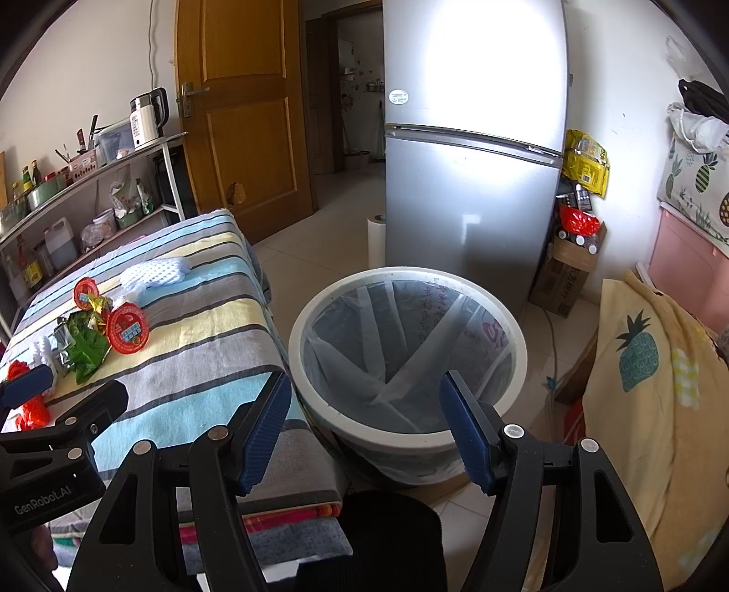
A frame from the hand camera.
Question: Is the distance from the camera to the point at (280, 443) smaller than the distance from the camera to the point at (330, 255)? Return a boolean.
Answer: true

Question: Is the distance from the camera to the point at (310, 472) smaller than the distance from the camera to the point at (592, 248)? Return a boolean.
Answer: true

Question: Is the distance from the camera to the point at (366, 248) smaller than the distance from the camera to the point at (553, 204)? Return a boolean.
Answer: false

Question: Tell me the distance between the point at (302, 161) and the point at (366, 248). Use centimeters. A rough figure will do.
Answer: I'd say 73 cm.

